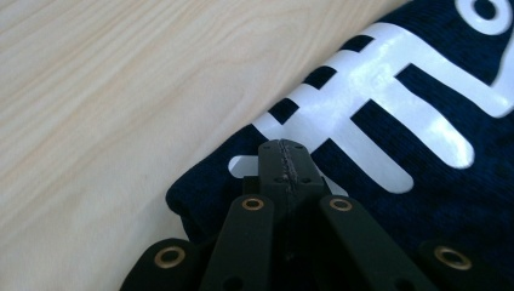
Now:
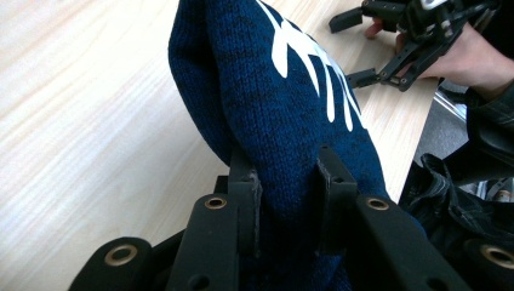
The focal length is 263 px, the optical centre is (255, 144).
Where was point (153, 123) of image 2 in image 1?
[155, 80]
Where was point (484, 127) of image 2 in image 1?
out of view
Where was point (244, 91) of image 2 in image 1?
moved
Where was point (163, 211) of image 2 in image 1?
hidden
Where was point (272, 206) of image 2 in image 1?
moved
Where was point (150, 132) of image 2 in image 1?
[149, 97]
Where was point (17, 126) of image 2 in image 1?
out of view
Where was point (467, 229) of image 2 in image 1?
out of view
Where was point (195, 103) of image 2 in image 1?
moved
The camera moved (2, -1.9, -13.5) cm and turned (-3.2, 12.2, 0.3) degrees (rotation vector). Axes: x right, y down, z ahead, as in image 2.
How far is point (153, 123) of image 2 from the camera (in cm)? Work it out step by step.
Match in image 1: (155, 80)
Lens distortion: small
Without the rotation = (155, 80) rotated by (3.2, -12.2, -0.3) degrees = (81, 56)
Parallax in x = 81 - 153 = -72 px
Pixels from centre = 81 - 255 = -174 px
Depth = (focal length * move right - pixels from centre * move ahead) / parallax = (263 * 2 - (-174) * (-13.5)) / (-72) = (526 - 2349) / (-72) = -1823 / (-72) = 25.3 cm
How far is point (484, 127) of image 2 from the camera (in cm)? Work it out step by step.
Match in image 1: out of view, so can't triangulate
Estimated depth ~ 35.8 cm
